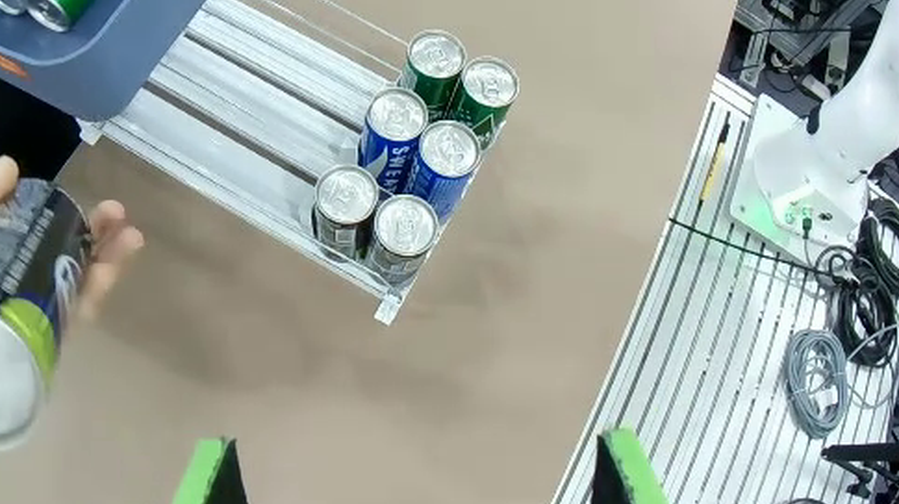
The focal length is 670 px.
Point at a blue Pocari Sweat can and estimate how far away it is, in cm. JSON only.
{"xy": [447, 151], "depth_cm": 54.4}
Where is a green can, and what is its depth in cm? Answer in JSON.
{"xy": [488, 86], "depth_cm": 57.3}
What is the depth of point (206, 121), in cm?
67.0
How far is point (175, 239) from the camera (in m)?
0.628
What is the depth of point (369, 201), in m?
0.539
